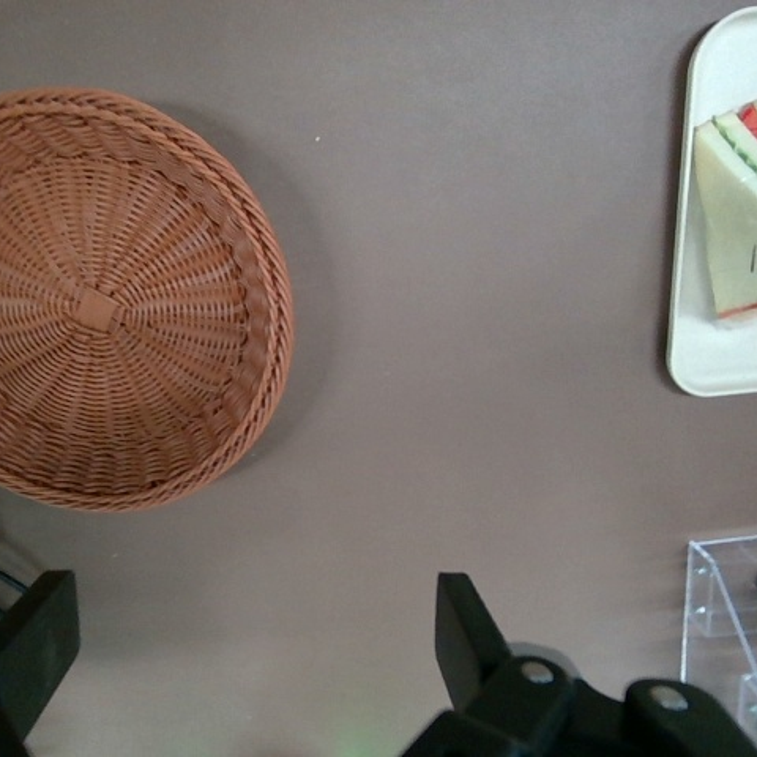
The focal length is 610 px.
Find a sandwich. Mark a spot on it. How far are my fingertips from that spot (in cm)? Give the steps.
Where the fingertips would meet: pixel (261, 582), depth ~ 16.3 cm
Sandwich: pixel (749, 153), depth ~ 39.6 cm
Ahead = object depth - fingertip depth = 39.6 - 16.3 = 23.3 cm
Right of the fingertips ~ 30.1 cm
Down from the fingertips ~ -20.4 cm
Total distance = sqrt(ahead**2 + right**2 + down**2) = sqrt(23.3**2 + 30.1**2 + (-20.4)**2) = 43.2 cm
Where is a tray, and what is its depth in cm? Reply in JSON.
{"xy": [749, 59], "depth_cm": 40.6}
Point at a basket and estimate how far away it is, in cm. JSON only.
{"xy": [79, 283], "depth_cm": 44.5}
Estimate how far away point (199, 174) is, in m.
0.39
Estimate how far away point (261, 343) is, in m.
0.44
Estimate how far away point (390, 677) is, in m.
0.57
